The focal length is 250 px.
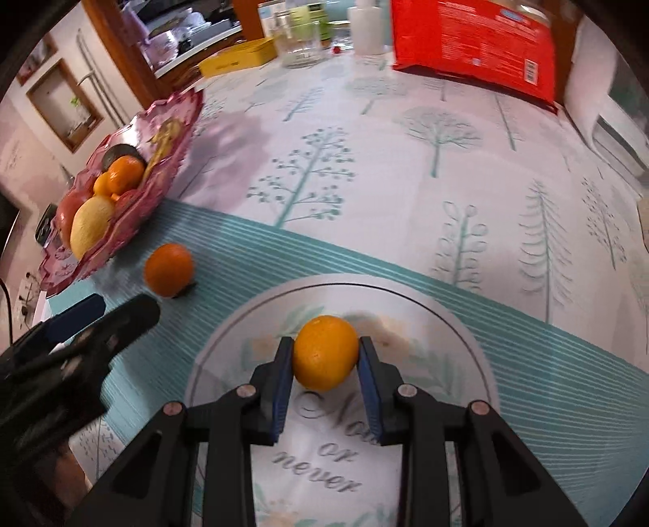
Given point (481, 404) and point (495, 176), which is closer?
point (481, 404)

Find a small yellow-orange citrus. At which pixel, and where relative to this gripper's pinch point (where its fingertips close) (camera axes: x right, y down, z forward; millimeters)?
(325, 352), offset (-1, -5, -26)

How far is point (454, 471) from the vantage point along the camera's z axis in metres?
0.098

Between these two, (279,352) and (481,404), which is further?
(279,352)

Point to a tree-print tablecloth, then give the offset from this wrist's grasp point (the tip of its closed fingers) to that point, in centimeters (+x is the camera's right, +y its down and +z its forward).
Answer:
(406, 162), offset (6.6, -13.4, 5.5)

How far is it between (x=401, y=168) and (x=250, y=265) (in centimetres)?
14.1

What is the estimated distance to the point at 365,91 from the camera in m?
0.241

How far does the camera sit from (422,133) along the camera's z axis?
0.198 metres

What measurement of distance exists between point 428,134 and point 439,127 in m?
0.021

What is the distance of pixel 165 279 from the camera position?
0.143m

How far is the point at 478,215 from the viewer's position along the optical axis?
0.515 ft

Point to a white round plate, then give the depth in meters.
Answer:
[454,324], 0.132 meters

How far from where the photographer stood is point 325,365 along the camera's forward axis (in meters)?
0.102

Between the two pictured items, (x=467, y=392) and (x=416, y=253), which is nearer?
(x=467, y=392)

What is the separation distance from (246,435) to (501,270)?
17.3 cm

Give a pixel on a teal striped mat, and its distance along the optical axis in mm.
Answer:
(252, 251), 171 mm

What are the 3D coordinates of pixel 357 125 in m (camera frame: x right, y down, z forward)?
(0.032, -0.153, 0.212)

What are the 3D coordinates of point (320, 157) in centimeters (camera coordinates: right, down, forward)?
(-0.5, -10.7, 19.9)

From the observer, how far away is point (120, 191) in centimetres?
16.0

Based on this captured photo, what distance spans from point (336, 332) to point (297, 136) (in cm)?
20.1

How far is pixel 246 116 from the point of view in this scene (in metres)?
0.254
